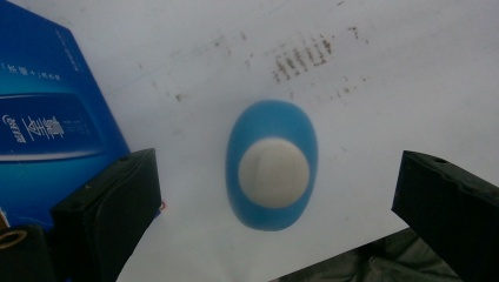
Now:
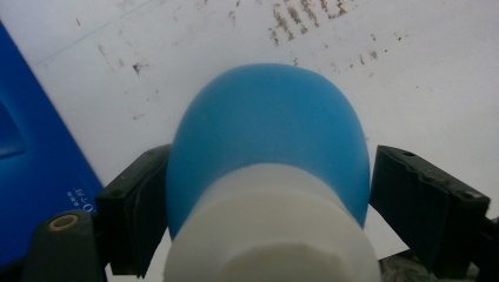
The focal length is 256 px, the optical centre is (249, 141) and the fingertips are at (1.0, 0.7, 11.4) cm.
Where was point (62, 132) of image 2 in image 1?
[122, 142]
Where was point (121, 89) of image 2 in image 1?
[166, 113]
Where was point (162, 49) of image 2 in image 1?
[197, 85]
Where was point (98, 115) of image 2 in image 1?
[147, 131]
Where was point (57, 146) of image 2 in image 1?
[119, 152]
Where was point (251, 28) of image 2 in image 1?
[260, 72]
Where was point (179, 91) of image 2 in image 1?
[208, 114]
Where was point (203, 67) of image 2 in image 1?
[225, 98]
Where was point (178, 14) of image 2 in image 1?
[209, 62]
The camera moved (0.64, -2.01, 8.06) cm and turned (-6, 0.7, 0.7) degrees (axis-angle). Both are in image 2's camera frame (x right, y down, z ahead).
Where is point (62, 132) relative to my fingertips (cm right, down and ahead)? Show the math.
Same point in image 1: (122, 142)
Lens distortion: small
With the camera's turn undone = (122, 142) rotated by (6, -0.7, -0.7) degrees = (117, 117)
Parallax in x = 117 - 62 = 55 px
Pixels from centre = 117 - 249 = -132 px
Depth = (focal length × move right - pixels from centre × move ahead) / parallax = (256 × 0.64 - (-132) × 8.06) / 55 = (163.84 - (-1063.92)) / 55 = 1227.76 / 55 = 22.3 cm
Right of the camera ≈ -16.5 cm
Down from the camera ≈ -0.8 cm
From the fingertips = (right, down, depth) - fingertips = (-16.5, -0.8, 22.3) - (1.0, 0.7, 11.4) = (-17.5, -1.5, 10.9) cm
Would closing now pinch that exact spot? no
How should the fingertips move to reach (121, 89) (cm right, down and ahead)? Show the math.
Same point in image 1: (166, 113)
Lens distortion: small
With the camera's turn undone = (166, 113) rotated by (6, -0.7, -0.7) degrees = (161, 86)
Parallax in x = 161 - 121 = 40 px
Pixels from centre = 161 - 249 = -88 px
Depth = (focal length × move right - pixels from centre × move ahead) / parallax = (256 × 0.64 - (-88) × 8.06) / 40 = (163.84 - (-709.28)) / 40 = 873.12 / 40 = 21.8 cm
Right of the camera = (x - centre x) × depth / focal length = (121 - 249) × 21.8 / 256 = -10.9 cm
Down from the camera = (y - centre y) × depth / focal length = (89 - 141) × 21.8 / 256 = -4.4 cm
From the fingertips = (right, down, depth) - fingertips = (-10.9, -4.4, 21.8) - (1.0, 0.7, 11.4) = (-11.9, -5.1, 10.4) cm
Would closing now pinch that exact spot? no
